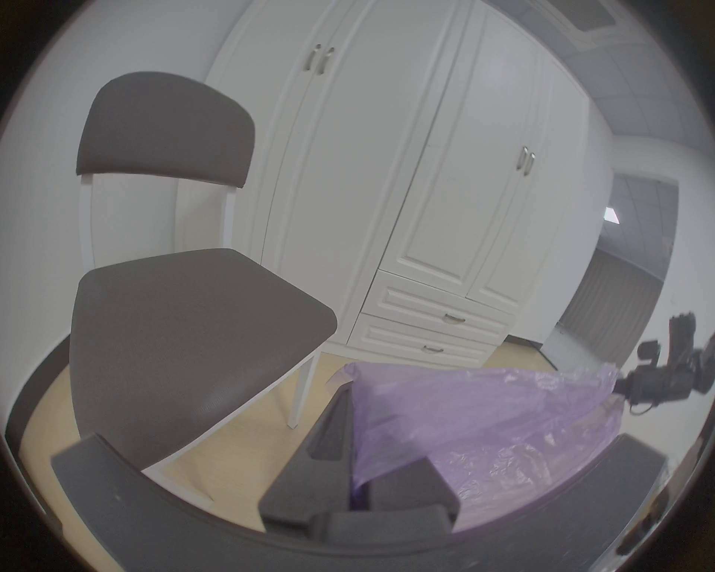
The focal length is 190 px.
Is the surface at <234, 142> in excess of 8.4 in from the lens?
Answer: Yes.
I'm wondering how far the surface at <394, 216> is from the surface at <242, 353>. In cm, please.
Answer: 55.9 cm or so.
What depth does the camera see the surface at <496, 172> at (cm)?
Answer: Depth: 52.9 cm.
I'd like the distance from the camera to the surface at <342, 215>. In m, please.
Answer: It's 0.585 m away.
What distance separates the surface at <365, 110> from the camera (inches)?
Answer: Approximately 17.7 in.
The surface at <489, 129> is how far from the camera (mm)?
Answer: I'd estimate 463 mm.
